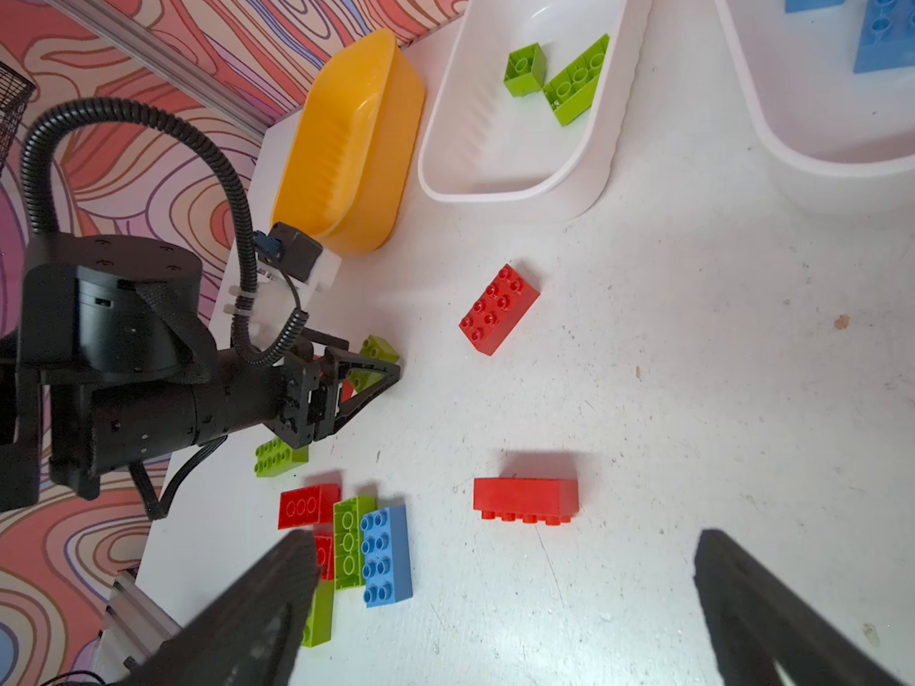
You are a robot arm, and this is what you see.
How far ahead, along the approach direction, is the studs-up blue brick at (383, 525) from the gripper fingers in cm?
16.4 cm
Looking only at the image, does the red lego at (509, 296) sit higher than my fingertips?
yes
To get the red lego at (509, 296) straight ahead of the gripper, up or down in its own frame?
down
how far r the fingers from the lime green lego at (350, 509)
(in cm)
31.3 cm
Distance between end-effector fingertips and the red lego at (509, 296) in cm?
23.7 cm
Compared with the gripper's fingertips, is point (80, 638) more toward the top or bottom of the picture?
bottom
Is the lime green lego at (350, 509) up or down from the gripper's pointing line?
down
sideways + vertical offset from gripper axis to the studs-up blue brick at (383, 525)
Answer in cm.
9.1 cm to the left and 19.9 cm down
